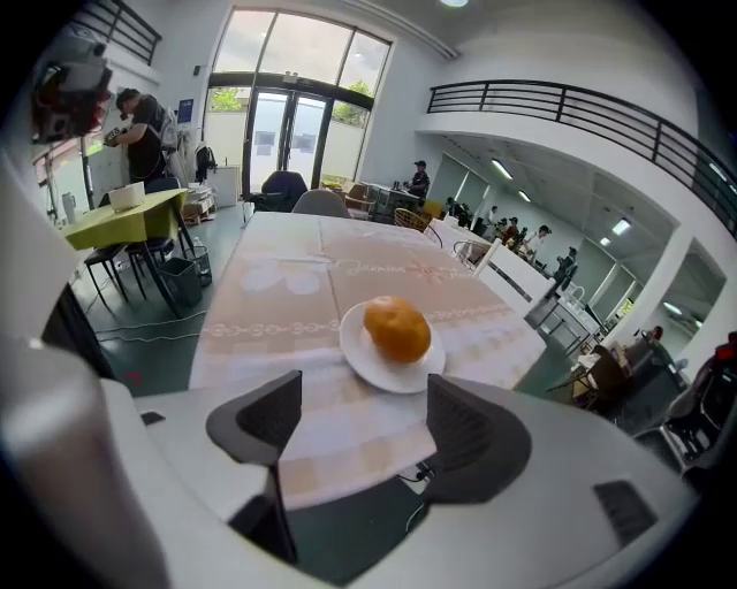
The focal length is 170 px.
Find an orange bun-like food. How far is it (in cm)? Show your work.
Pixel: (397, 328)
Opposite edges: (375, 343), (421, 314)
Size in the image = √((421 - 375)² + (343 - 314)²) = 54 px
True size ≈ 6.4 cm
Depth = focal length · true size / size in the image = 170 · 6.4 / 54 = 20.1 cm
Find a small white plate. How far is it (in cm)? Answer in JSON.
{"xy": [359, 357], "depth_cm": 20.0}
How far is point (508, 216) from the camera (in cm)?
436.4
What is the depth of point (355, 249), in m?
0.453
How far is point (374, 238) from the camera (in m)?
0.549
